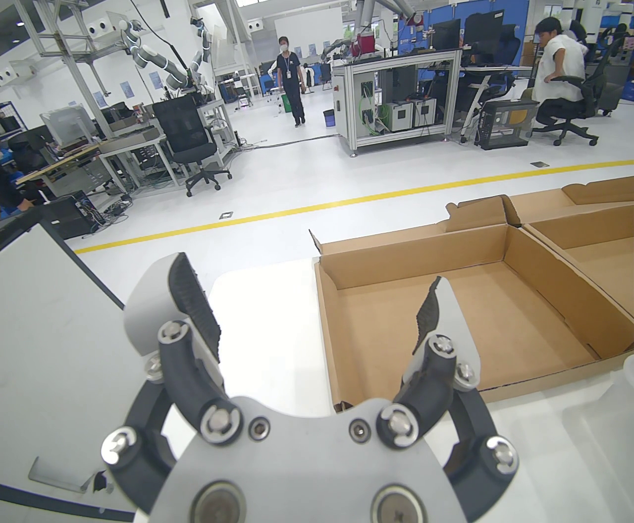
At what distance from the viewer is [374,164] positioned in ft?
8.759

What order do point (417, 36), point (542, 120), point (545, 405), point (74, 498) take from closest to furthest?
point (545, 405), point (74, 498), point (542, 120), point (417, 36)

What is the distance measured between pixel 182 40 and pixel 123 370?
5402mm

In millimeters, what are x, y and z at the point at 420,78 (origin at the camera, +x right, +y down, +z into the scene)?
(1610, -2685, 3255)

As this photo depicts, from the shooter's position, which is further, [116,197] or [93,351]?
[116,197]

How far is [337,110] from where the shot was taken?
3.034 metres

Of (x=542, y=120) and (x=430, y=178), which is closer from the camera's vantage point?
(x=430, y=178)

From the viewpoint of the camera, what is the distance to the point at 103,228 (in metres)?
2.802

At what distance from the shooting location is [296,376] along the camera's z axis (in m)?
0.320

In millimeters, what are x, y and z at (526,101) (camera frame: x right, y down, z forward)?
(2402, -1804, 2375)

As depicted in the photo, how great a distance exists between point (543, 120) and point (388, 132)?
1.867m

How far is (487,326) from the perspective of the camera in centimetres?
30.9

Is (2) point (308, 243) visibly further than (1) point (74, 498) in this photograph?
Yes

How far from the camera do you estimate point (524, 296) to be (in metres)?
0.330

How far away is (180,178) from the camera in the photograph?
3443mm

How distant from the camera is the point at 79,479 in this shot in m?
0.335

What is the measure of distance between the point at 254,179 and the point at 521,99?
322.2 cm

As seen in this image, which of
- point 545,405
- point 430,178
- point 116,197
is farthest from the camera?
point 116,197

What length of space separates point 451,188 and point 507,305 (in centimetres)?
209.2

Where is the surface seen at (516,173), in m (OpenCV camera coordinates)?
(1.898, -0.831, 2.043)

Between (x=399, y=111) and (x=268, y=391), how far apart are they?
331.4 centimetres

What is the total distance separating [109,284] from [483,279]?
2436 mm

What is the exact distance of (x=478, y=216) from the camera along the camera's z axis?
1.413 ft
